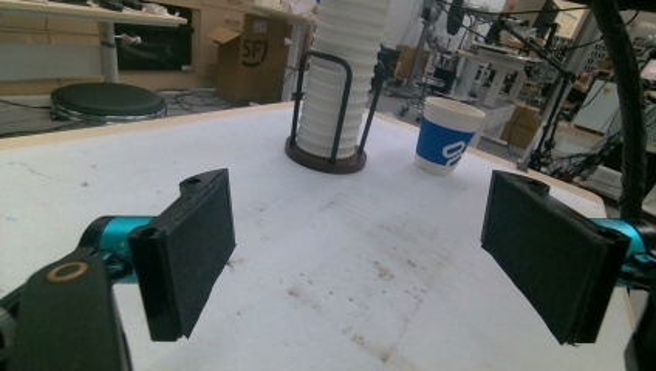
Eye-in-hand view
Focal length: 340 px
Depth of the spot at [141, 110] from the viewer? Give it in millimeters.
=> 1059
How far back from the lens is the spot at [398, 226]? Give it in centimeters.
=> 32.7
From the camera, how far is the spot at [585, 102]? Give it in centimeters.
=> 289.5
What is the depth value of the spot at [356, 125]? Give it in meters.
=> 0.409
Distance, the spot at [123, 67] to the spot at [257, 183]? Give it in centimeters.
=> 263.3
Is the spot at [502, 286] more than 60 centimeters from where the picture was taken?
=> no
